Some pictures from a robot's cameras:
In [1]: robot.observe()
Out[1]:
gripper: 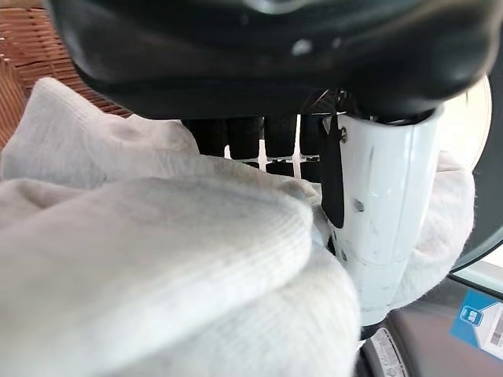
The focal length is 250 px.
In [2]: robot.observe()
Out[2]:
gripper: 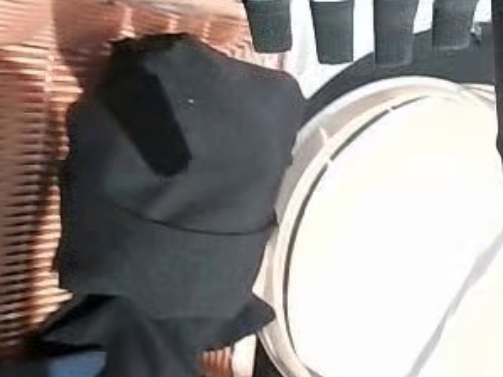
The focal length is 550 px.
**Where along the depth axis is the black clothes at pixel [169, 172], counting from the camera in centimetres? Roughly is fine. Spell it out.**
Twenty-seven centimetres

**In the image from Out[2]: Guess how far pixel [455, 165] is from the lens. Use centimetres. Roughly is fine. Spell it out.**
Forty-two centimetres

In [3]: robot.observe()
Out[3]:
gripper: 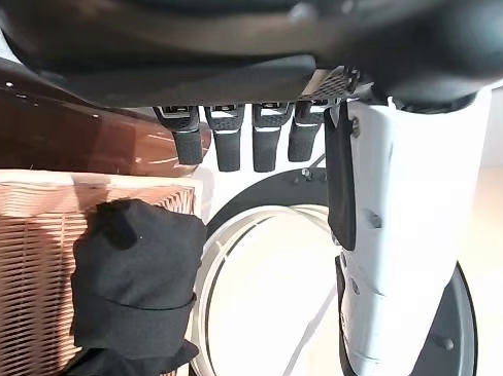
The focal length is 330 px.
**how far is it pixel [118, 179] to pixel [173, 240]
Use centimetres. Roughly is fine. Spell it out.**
Seven centimetres

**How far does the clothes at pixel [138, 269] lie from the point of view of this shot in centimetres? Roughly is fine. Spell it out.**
Twenty-eight centimetres

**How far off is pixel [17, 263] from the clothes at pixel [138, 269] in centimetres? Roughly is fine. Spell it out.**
Ten centimetres

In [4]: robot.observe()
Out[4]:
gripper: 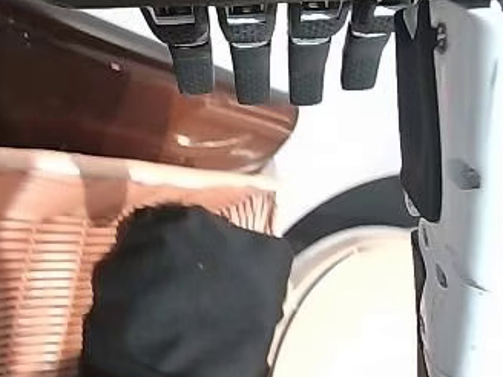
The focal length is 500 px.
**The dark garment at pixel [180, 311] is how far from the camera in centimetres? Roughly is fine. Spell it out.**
Twenty-eight centimetres

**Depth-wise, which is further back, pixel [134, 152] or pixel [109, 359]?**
Pixel [134, 152]

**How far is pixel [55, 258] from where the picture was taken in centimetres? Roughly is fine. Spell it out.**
Thirty centimetres

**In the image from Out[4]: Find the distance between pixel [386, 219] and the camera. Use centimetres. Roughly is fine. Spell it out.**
Forty-three centimetres

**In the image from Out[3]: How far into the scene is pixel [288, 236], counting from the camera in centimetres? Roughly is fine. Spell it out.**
Forty-six centimetres

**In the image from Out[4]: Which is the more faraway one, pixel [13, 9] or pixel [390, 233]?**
Pixel [390, 233]

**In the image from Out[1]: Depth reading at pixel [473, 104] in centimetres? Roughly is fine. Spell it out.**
Twenty-three centimetres

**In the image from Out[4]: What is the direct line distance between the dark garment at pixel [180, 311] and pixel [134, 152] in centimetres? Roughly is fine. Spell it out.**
Eleven centimetres

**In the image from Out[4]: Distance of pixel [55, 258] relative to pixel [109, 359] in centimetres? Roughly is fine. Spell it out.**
Seven centimetres

